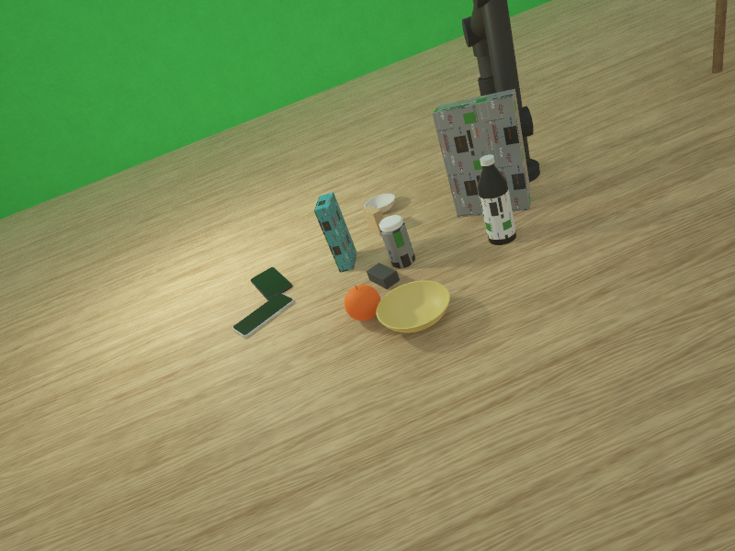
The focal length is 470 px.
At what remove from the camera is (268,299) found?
124.1 centimetres

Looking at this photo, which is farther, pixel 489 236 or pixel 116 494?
pixel 489 236

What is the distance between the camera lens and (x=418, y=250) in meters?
1.212

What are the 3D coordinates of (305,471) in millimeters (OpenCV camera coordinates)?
(-99, 313, 756)

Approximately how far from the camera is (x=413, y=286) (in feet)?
3.370

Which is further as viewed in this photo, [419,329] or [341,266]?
[341,266]

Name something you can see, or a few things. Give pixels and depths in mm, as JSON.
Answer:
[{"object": "jar", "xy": [397, 241], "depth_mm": 1118}, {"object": "box", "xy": [373, 219], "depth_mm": 1319}, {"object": "block", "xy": [383, 275], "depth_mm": 1107}]

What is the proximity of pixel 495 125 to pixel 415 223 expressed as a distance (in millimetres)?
350

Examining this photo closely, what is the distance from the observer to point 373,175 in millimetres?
1763

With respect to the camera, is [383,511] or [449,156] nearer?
[383,511]

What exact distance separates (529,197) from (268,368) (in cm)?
76.7

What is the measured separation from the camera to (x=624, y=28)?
2.342m

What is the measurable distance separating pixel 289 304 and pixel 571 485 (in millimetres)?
762

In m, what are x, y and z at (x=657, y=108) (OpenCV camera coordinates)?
(0.891, -0.513, 1.456)

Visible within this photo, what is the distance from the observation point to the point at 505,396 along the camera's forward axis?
29.62 inches

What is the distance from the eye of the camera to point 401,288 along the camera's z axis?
1.029m

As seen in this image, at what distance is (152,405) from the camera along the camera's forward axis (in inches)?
40.53

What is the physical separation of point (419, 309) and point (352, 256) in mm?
314
